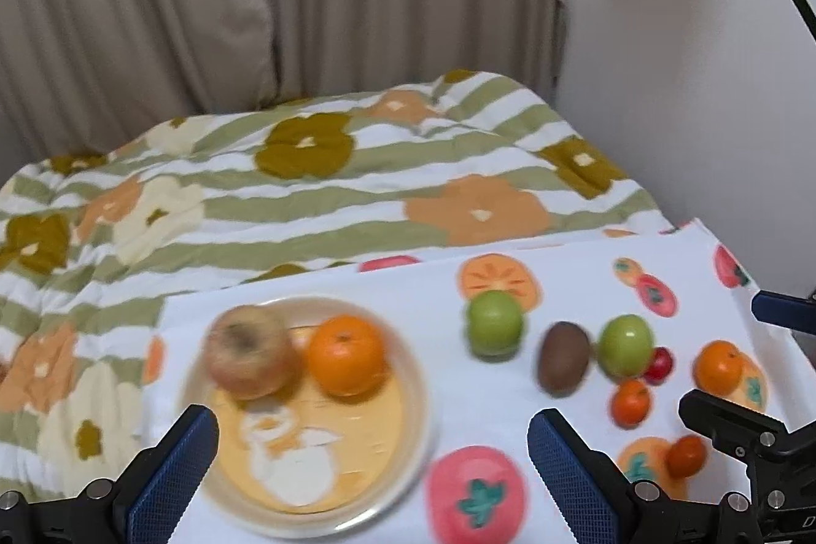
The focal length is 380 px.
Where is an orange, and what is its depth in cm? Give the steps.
Position in the image: (347, 354)
Endpoints: (342, 315), (349, 398)
Span in the image = √((349 - 342)² + (398 - 315)²) = 83 px
Real span ≈ 6.1 cm
Distance = focal length × real span / span in the image = 380 × 6.1 / 83 = 27.9 cm
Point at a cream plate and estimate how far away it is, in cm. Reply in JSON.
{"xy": [408, 394], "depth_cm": 28.1}
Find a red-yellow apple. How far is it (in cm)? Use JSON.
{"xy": [252, 351], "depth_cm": 25.4}
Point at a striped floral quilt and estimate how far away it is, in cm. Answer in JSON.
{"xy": [316, 191], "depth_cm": 77.3}
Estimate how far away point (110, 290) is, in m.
0.66
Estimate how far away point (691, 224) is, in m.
0.39
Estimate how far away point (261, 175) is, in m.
0.82
